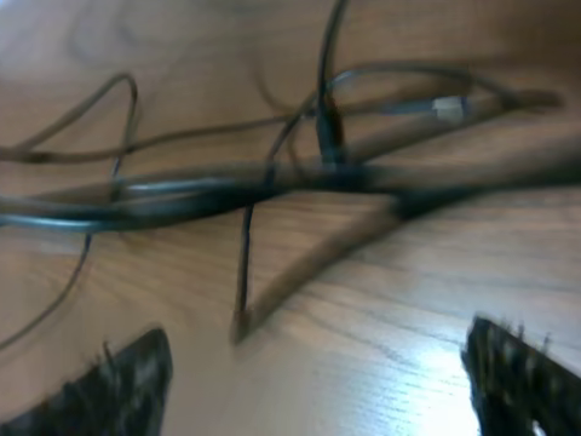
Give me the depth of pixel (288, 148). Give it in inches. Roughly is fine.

around 10 in

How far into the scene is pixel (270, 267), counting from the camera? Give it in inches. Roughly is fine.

around 11 in

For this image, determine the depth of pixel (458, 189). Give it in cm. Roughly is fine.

around 19 cm

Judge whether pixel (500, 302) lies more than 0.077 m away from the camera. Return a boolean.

true

